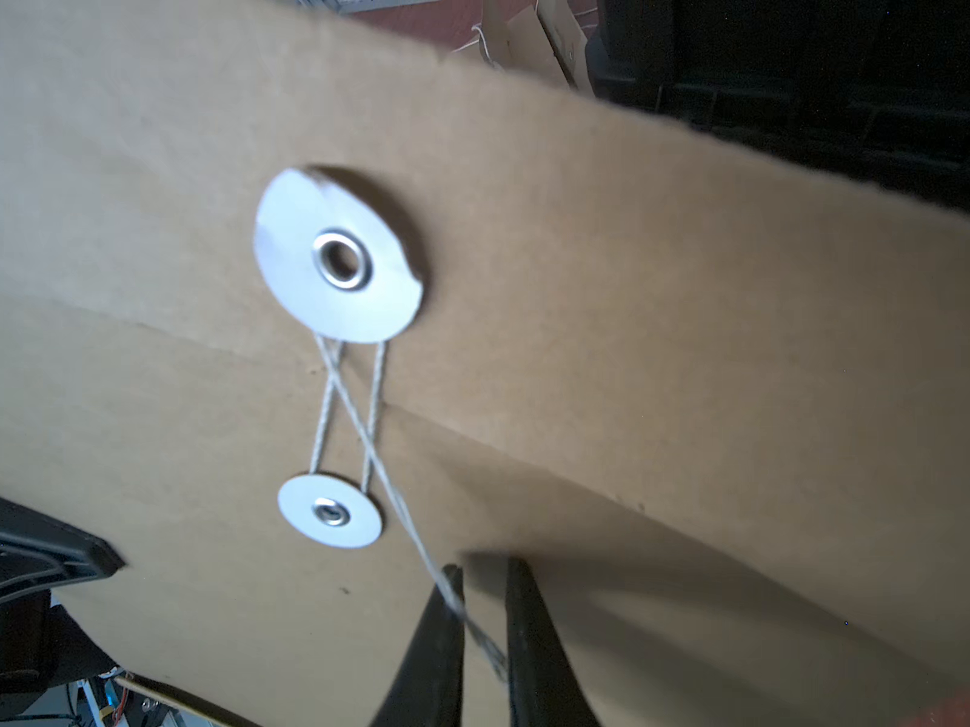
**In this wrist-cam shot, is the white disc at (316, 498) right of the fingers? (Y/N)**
N.

